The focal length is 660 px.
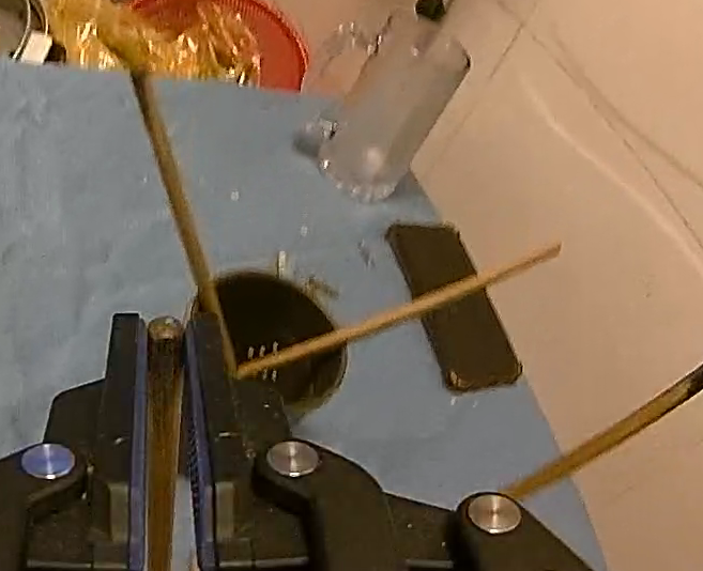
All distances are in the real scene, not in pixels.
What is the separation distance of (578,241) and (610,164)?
0.267ft

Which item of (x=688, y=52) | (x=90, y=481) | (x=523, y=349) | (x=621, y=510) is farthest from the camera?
(x=523, y=349)

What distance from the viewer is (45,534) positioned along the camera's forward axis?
0.07m

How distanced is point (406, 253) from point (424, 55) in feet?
0.55

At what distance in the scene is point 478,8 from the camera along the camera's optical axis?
713mm

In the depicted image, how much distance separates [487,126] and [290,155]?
0.873 feet

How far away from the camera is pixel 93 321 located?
37.7 centimetres

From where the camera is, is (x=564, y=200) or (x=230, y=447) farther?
(x=564, y=200)

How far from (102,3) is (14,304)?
584 mm

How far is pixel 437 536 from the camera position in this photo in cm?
8.2

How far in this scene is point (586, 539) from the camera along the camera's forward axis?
1.533 feet

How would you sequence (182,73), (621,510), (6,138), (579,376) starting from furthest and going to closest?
(182,73), (579,376), (621,510), (6,138)

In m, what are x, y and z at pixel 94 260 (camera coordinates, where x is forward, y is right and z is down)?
(0.403, -0.165, -0.014)

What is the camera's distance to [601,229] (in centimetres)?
60.8

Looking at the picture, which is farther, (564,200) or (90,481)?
(564,200)

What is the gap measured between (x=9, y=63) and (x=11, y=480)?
51.0 cm

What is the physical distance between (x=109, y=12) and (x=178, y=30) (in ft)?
0.51

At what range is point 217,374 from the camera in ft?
0.34

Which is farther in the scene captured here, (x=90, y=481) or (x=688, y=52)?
(x=688, y=52)

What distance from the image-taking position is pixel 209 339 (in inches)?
4.46

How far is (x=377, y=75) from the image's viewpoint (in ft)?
1.68

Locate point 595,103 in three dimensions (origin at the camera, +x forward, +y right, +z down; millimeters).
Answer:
(602, 249, -163)

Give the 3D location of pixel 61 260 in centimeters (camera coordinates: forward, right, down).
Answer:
(39.0, -18.3, -1.3)
